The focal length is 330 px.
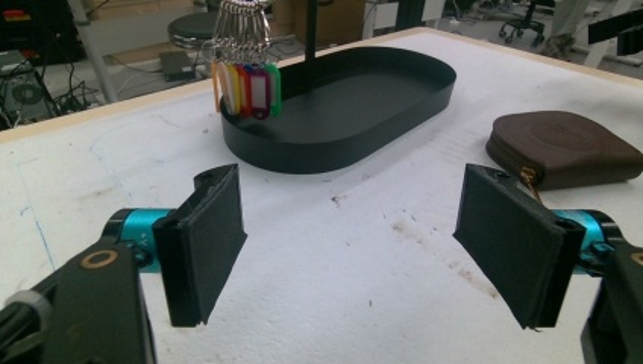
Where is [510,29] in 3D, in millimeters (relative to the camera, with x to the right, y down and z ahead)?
(1749, -1414, 3028)

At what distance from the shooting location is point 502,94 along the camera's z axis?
0.419 m

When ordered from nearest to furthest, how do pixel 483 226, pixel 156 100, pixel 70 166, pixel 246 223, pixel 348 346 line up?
pixel 483 226 → pixel 348 346 → pixel 246 223 → pixel 70 166 → pixel 156 100

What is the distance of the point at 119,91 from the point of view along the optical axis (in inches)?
71.66

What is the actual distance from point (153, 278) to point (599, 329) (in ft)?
0.657

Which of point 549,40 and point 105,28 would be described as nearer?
point 105,28

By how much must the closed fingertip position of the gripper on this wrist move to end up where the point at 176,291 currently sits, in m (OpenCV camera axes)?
(-0.042, 0.017, -0.039)

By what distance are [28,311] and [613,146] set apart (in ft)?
1.217

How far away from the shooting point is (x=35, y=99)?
125.7 cm

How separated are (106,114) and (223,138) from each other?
14.0 cm

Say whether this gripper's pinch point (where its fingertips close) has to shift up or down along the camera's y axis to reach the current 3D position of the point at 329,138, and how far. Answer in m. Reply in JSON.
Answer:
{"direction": "up", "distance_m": 0.049}

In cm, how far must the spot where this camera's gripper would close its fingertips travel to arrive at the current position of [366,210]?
13.1

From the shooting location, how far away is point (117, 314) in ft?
0.166

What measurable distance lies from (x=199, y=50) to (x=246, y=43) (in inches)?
34.31

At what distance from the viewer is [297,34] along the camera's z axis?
2630 mm

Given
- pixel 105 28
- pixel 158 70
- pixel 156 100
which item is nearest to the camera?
pixel 156 100

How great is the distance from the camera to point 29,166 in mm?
270

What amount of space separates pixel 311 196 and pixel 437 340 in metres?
0.128

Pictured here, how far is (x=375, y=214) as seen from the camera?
0.239 meters

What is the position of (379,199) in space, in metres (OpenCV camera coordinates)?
(0.044, 0.013, 0.252)

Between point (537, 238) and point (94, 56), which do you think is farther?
point (94, 56)

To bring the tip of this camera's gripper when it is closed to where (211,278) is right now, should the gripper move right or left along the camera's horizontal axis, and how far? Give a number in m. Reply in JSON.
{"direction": "left", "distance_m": 0.037}

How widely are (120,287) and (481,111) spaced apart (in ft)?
1.316

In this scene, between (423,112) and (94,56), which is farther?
(94,56)

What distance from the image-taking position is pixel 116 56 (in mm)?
2056

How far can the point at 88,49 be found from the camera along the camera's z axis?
141.2cm

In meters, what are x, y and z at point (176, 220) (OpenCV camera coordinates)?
(-0.032, 0.008, 0.072)
